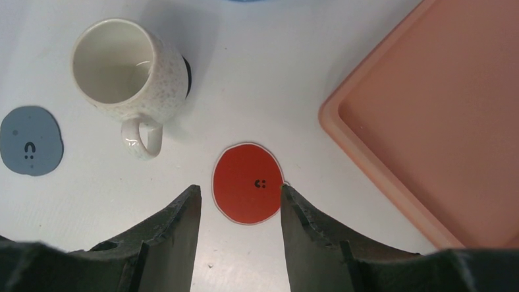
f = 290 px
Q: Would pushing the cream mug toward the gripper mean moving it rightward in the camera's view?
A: yes
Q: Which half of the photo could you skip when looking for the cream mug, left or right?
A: right
